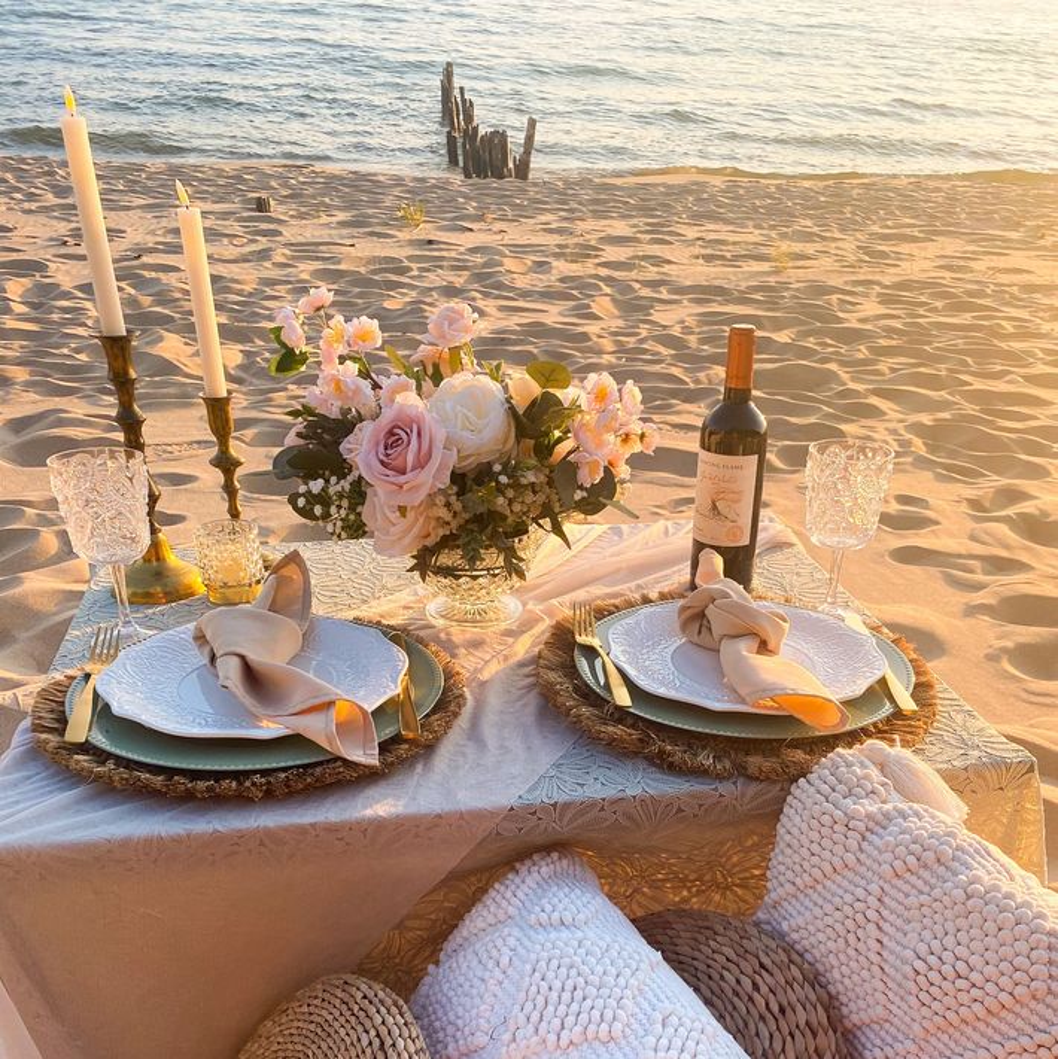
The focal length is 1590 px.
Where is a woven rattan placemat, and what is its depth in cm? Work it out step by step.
Location: (234, 781)
Opposite edges: (52, 760), (452, 724)
Size in pixels = √((452 − 52)² + (760 − 724)²) = 402 px
True size ≈ 36.3 cm
Distance from the camera = focal length × true size ÷ size in pixels = 1590 × 36.3 ÷ 402 = 143.6 cm
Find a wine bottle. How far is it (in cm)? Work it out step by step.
Location: (732, 466)
Opposite edges: (726, 574), (741, 323)
Size in pixels = √((741 − 726)² + (574 − 323)²) = 251 px
True size ≈ 26.4 cm
Distance from the camera = focal length × true size ÷ size in pixels = 1590 × 26.4 ÷ 251 = 167.2 cm
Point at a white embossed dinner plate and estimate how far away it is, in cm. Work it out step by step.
Location: (213, 711)
Opposite edges: (103, 696), (407, 660)
Size in pixels = √((407 − 103)² + (696 − 660)²) = 306 px
True size ≈ 29.7 cm
Distance from the camera = focal length × true size ÷ size in pixels = 1590 × 29.7 ÷ 306 = 154.3 cm
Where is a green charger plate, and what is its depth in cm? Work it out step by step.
Location: (245, 749)
Opposite edges: (93, 743), (435, 705)
Size in pixels = √((435 − 93)² + (743 − 705)²) = 344 px
True size ≈ 31.6 cm
Distance from the camera = focal length × true size ÷ size in pixels = 1590 × 31.6 ÷ 344 = 146.1 cm
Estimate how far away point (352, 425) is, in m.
1.644
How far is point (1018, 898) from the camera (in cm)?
129.0
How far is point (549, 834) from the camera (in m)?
1.466
